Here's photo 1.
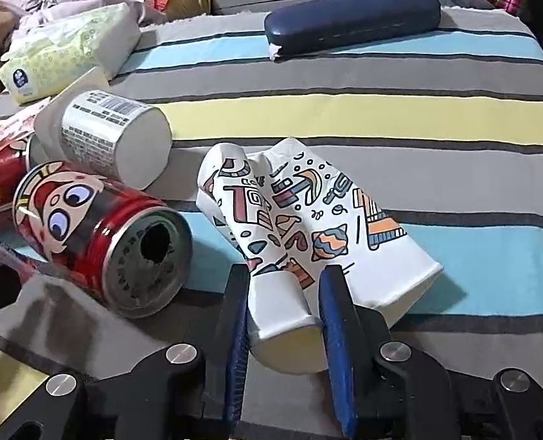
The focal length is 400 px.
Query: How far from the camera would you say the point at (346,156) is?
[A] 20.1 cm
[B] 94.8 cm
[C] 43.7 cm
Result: A
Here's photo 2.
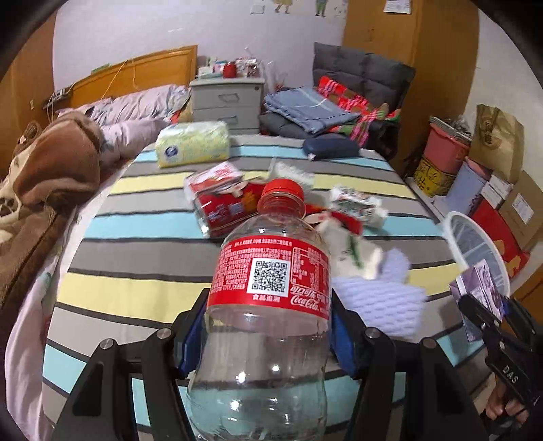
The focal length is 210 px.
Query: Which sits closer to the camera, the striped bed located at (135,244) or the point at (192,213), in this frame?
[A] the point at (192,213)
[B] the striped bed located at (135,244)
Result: B
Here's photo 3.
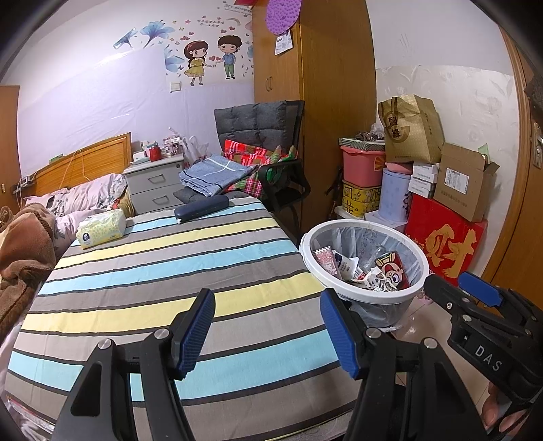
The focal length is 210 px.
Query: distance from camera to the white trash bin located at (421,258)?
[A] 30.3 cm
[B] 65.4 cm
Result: A
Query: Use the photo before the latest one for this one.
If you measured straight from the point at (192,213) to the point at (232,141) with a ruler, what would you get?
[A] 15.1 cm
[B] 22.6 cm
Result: B
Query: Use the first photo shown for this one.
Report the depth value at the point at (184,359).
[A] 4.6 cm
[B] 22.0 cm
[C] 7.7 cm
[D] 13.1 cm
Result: C
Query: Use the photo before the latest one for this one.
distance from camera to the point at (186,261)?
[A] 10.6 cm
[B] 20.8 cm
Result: B
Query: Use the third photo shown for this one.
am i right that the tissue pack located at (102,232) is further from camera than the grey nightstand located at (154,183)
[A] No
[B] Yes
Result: A
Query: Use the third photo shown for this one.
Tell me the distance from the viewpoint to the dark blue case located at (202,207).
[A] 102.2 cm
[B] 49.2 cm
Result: B
